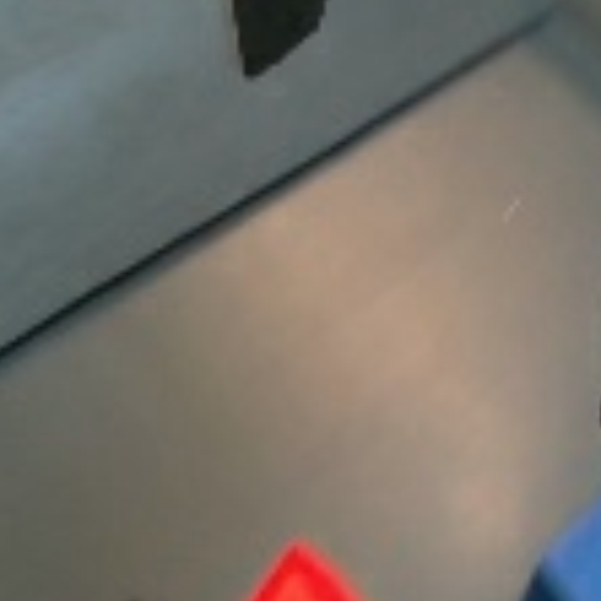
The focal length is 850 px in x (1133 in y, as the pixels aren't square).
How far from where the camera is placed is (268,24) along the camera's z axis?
15.7 centimetres

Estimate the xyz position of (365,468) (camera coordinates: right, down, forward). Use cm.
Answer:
(3.0, 5.8, 38.3)

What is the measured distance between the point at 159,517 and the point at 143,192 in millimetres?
128

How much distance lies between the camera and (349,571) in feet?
1.168

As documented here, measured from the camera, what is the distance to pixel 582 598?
29.9 cm

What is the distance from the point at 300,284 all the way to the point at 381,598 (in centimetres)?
13.6

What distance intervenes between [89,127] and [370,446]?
0.176 m

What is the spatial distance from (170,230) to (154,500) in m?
0.113

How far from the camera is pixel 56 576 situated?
1.148ft

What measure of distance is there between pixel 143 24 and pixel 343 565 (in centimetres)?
22.3

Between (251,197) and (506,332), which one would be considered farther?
(251,197)

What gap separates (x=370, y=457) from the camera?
1.265 feet

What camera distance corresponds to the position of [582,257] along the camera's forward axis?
457mm

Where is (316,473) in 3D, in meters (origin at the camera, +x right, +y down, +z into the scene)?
(0.008, 0.059, 0.380)

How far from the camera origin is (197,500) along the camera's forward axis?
371 mm

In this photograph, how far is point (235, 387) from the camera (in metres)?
0.402

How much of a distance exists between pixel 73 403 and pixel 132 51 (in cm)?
13.4

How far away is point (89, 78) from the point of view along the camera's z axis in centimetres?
42.1

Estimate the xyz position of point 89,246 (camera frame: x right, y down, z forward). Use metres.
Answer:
(-0.099, -0.019, 0.418)
